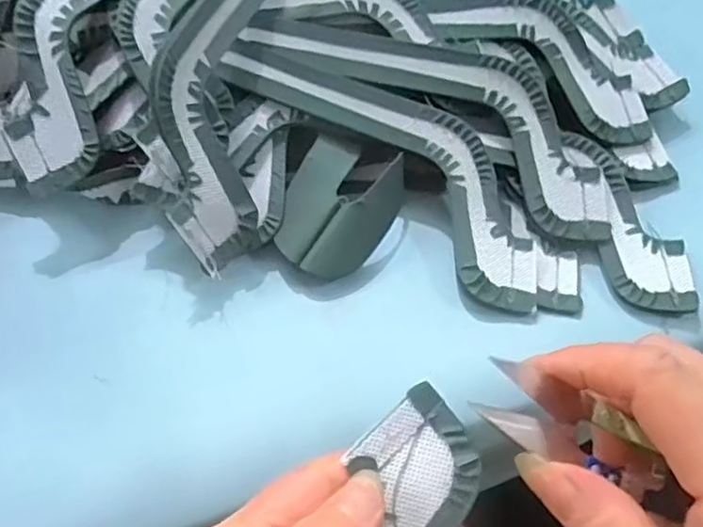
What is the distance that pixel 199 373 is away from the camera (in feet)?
0.98

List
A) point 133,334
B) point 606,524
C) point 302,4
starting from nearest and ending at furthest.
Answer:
point 606,524 < point 133,334 < point 302,4

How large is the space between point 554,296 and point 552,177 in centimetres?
6.2

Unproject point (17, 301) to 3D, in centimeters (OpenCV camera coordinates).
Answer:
(-16.2, 1.8, 31.3)

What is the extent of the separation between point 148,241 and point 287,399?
4.33 inches

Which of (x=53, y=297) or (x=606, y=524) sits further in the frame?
(x=53, y=297)

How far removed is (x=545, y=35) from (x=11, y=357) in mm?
316

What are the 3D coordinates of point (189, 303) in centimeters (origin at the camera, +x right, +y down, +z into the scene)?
(-7.9, 2.0, 31.4)

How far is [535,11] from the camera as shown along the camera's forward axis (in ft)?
1.14

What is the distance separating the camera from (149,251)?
0.33 meters

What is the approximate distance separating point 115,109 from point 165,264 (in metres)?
0.08

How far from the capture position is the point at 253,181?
326 mm

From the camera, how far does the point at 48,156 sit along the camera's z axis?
30.7 cm

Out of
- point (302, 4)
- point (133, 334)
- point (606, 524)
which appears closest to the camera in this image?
point (606, 524)

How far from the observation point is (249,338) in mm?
306

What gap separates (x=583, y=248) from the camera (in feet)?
1.07

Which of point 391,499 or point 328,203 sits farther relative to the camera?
point 328,203

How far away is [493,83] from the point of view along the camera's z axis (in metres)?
0.33

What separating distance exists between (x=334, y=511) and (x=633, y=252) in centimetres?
21.1

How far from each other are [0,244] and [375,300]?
19.1cm

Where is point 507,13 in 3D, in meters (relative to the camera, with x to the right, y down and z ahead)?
(0.084, -0.135, 0.348)

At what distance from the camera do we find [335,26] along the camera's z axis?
1.112 feet

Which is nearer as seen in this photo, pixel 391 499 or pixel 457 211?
pixel 391 499
